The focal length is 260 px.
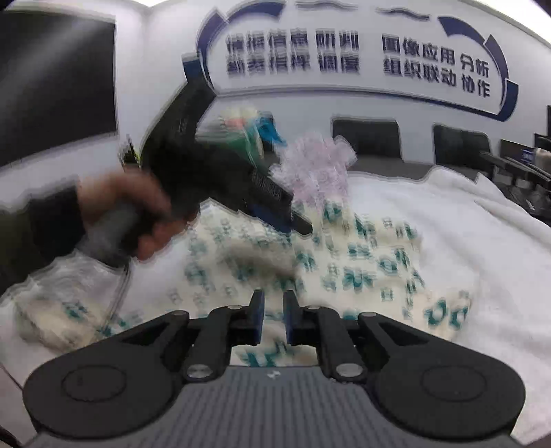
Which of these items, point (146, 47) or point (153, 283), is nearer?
point (153, 283)

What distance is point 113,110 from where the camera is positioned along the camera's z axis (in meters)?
2.121

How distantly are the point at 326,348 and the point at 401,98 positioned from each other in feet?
9.485

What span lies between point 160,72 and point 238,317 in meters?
3.358

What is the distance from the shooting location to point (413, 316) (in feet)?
0.652

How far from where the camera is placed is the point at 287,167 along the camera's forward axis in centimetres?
60.2

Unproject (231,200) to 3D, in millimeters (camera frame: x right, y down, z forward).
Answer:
(-40, -31, 226)

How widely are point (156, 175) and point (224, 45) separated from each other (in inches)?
114.54

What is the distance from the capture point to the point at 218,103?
8.336 feet

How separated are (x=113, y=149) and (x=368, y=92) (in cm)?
273.9

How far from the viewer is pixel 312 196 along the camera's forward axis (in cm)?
44.2

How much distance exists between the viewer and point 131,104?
7.576 ft

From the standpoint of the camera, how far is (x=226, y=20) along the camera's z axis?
2083 millimetres

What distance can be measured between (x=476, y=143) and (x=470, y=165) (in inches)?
7.34

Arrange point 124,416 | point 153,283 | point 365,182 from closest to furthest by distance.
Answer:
1. point 124,416
2. point 153,283
3. point 365,182

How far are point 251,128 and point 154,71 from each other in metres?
2.697

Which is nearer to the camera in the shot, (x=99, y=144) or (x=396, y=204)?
(x=396, y=204)

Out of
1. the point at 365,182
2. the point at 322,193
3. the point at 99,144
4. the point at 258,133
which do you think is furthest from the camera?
the point at 99,144

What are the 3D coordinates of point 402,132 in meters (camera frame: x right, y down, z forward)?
(1.344, -1.092, 2.349)

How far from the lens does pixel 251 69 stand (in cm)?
233.0

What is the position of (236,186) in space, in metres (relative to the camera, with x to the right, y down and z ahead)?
(-0.033, -0.041, 0.214)

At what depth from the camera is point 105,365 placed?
0.162 feet
